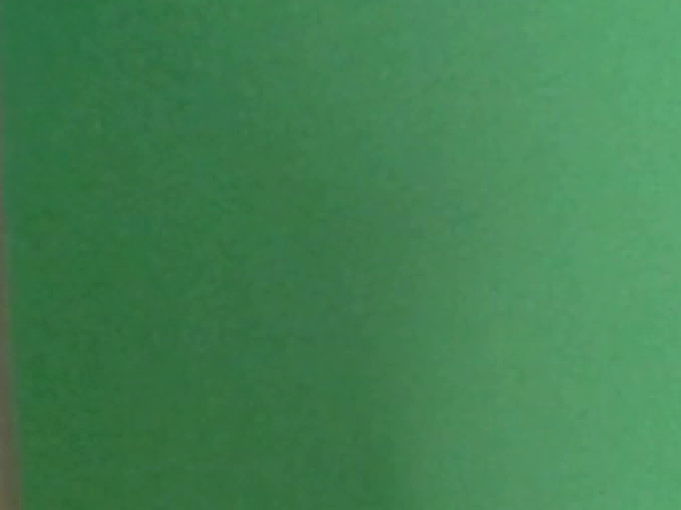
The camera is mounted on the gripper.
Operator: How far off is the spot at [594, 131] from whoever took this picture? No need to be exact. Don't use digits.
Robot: Nine centimetres.
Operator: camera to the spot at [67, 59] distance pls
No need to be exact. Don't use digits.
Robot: Seven centimetres.
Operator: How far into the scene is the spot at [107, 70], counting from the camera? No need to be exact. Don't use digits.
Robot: Seven centimetres.
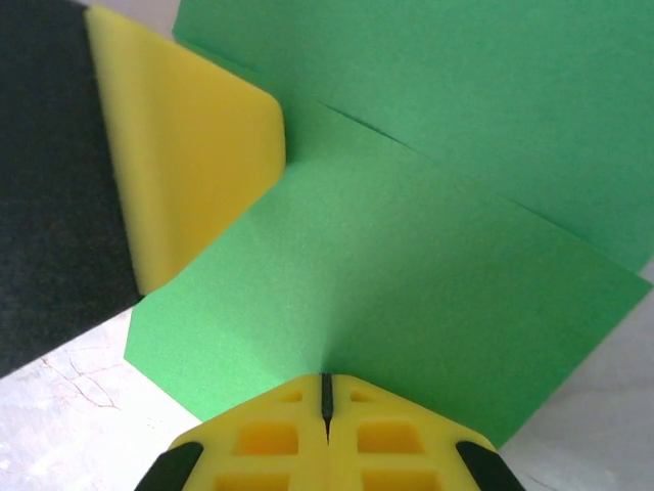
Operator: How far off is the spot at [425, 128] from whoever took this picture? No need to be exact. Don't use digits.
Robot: Seven centimetres.
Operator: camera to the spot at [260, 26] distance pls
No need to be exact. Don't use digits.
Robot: Eight centimetres.
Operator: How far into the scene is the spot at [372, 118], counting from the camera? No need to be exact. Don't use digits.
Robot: Seven centimetres.
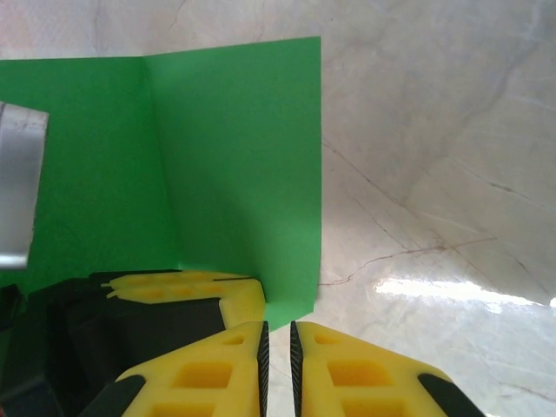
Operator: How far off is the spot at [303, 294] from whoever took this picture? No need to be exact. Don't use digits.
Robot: Fourteen centimetres.
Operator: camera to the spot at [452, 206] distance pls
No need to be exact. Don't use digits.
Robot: Nine centimetres.
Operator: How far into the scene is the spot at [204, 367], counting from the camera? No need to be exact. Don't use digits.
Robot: Seven centimetres.
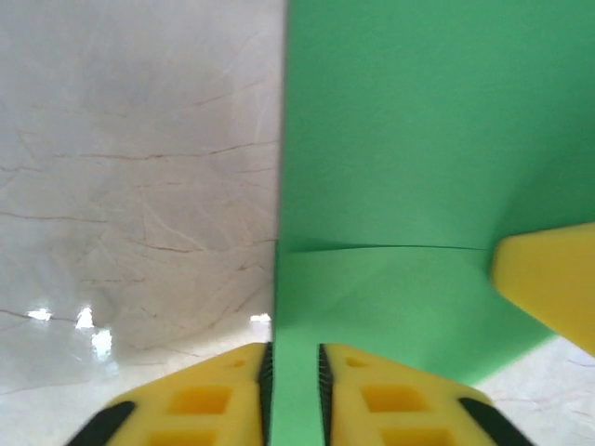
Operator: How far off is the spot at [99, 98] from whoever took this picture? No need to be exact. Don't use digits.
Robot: Eight centimetres.
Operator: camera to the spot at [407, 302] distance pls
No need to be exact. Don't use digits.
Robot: Eleven centimetres.
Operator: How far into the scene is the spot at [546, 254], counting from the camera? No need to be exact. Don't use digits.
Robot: Nine centimetres.
